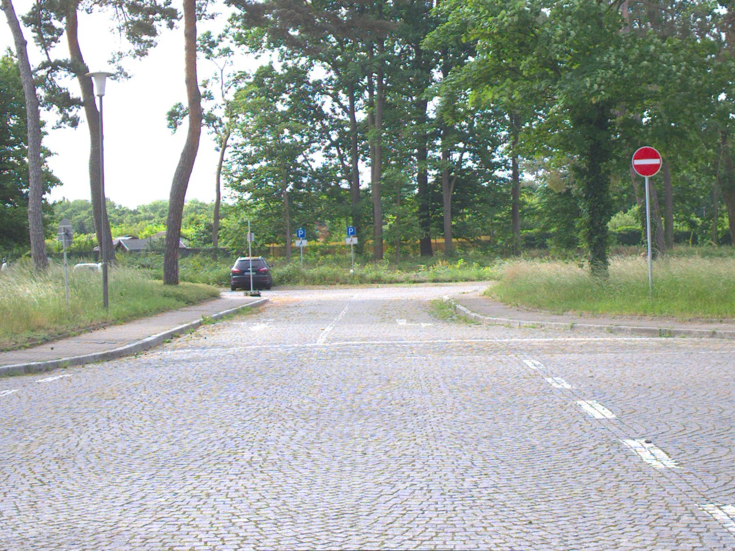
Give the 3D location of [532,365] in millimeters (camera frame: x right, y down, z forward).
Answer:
(2090, 1138, 19956)

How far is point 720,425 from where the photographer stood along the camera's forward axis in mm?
13007

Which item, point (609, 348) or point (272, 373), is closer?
point (272, 373)

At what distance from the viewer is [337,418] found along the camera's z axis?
1391 centimetres

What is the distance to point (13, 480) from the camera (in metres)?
10.7

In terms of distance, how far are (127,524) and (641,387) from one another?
8.76 metres

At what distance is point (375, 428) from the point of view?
13.1 metres

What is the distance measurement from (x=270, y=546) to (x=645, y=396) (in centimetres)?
795

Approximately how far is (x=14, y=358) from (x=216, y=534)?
15899mm

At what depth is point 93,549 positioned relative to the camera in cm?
797

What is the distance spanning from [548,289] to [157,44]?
70.8ft

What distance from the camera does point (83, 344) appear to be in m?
26.8

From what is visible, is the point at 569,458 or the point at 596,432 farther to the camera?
the point at 596,432

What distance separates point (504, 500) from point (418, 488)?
669mm

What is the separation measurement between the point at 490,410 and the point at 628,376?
3.99 meters

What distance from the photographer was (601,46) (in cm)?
3447

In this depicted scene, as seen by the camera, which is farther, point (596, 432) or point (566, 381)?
point (566, 381)

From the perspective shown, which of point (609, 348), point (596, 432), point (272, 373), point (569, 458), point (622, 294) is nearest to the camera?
point (569, 458)

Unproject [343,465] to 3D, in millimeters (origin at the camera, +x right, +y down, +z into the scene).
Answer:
(-167, 1313, 10959)

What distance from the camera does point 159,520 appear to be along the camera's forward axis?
350 inches

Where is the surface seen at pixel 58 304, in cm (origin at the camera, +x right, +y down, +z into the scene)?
(-597, 56, 3041)

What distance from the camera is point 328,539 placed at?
26.9 feet

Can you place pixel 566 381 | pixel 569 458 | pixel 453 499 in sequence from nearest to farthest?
pixel 453 499, pixel 569 458, pixel 566 381
